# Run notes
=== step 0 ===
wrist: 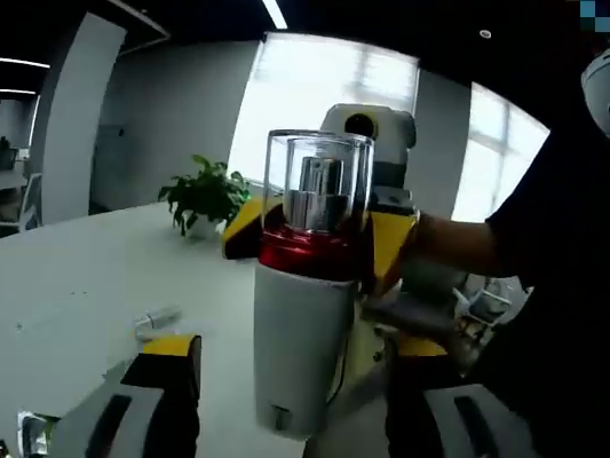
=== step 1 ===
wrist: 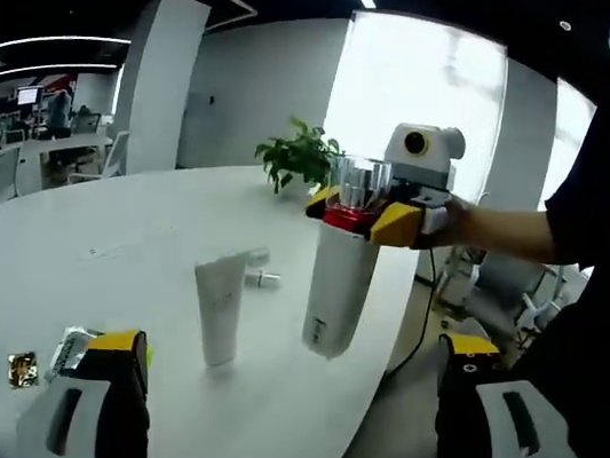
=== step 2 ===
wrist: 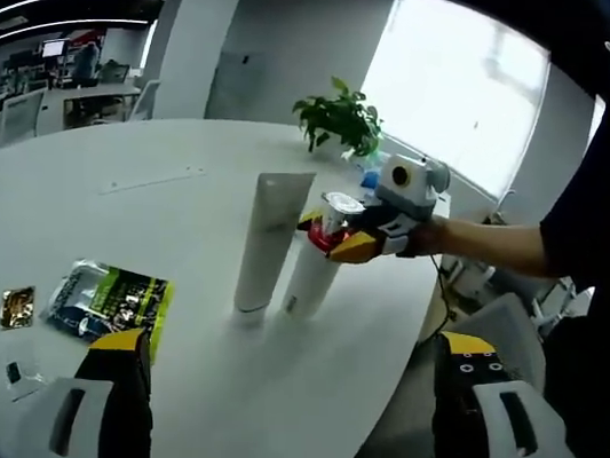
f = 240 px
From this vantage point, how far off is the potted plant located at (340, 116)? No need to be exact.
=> Around 0.9 m.
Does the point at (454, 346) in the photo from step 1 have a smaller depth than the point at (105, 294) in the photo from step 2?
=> Yes.
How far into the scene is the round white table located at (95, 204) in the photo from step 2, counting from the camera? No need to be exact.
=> Around 0.3 m.
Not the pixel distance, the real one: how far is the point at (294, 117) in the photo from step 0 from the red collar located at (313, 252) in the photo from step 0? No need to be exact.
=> Around 2.5 m.
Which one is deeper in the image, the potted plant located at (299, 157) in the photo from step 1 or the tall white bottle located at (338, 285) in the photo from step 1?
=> The potted plant.
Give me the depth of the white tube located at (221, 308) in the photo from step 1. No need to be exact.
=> Around 0.2 m.
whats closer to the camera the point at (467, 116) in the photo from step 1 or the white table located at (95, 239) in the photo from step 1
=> The white table located at (95, 239) in the photo from step 1.
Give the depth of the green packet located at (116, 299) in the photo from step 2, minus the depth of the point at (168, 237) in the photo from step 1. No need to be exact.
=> -0.3 m.
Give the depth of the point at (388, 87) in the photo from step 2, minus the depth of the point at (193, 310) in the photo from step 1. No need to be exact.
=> 1.7 m.
